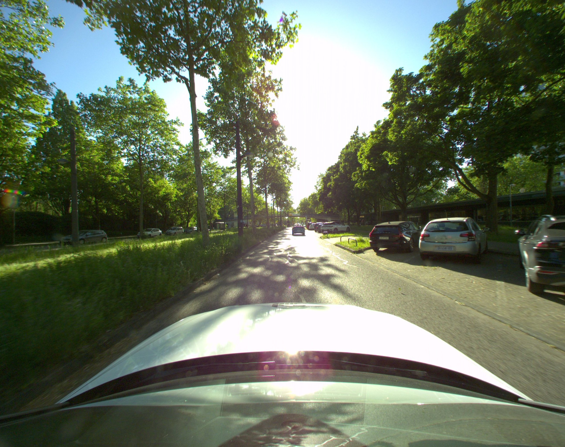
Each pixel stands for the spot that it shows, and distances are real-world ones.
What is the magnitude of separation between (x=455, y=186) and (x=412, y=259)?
74.2m

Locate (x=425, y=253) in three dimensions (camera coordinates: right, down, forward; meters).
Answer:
(5.04, 1.12, 7.68)

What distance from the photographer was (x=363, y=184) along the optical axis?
21877 mm

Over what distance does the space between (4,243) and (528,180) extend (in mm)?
73980

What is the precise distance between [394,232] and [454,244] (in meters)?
2.75

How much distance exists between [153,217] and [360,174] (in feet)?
150

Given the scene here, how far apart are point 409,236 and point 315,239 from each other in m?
10.9

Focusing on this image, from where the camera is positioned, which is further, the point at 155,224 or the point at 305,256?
the point at 155,224

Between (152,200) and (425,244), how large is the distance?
1480 inches

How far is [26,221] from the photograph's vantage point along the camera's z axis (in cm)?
2543

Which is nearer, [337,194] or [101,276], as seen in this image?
[101,276]

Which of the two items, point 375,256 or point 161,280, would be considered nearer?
point 161,280

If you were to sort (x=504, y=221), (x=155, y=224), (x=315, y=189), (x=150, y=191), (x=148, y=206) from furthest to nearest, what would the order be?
(x=315, y=189) → (x=155, y=224) → (x=148, y=206) → (x=150, y=191) → (x=504, y=221)

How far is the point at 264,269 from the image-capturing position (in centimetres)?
705

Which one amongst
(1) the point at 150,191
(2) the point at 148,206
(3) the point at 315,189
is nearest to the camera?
(1) the point at 150,191

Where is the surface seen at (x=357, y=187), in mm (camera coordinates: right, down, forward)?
(8779, -4206, 26077)

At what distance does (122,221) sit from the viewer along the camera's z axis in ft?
131

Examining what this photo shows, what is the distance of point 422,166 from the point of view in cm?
1871

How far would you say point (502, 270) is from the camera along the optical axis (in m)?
5.94

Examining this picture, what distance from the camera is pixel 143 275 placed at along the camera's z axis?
13.9 feet

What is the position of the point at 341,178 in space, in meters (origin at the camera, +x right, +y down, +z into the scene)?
(9.02, -7.12, 34.61)

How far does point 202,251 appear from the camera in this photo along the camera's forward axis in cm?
670

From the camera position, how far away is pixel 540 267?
383cm
